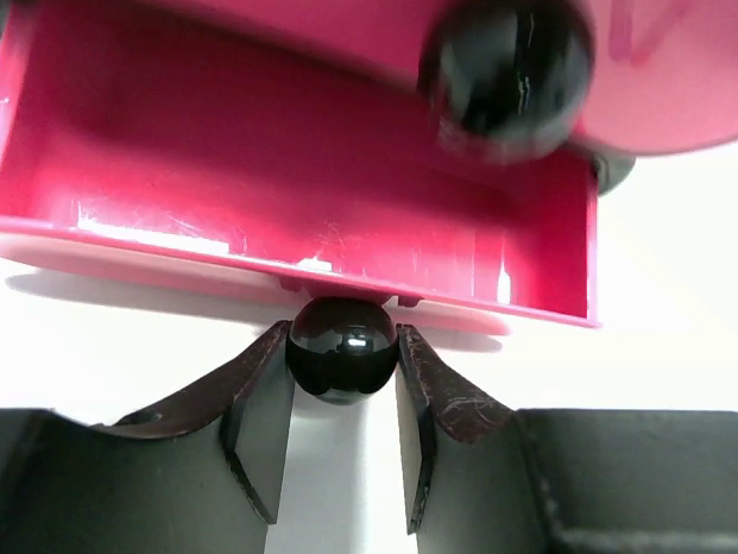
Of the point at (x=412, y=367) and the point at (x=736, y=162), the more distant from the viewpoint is the point at (x=736, y=162).
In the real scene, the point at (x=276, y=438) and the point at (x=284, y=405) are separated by 1.2 cm, point to point.
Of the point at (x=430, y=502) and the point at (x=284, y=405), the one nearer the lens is the point at (x=430, y=502).
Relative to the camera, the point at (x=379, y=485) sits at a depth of 15.8 cm.
